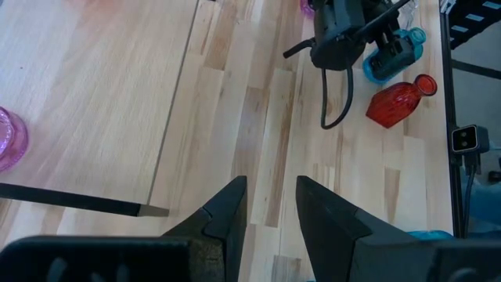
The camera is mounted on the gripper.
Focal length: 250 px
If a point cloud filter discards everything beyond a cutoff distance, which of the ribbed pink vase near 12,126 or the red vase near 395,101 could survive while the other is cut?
The ribbed pink vase

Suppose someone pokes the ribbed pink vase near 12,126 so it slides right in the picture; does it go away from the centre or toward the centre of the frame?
Toward the centre

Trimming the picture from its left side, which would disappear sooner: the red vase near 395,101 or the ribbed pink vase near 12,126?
The ribbed pink vase

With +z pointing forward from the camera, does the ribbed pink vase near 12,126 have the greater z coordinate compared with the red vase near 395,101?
No

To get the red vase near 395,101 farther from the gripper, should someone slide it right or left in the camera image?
Right

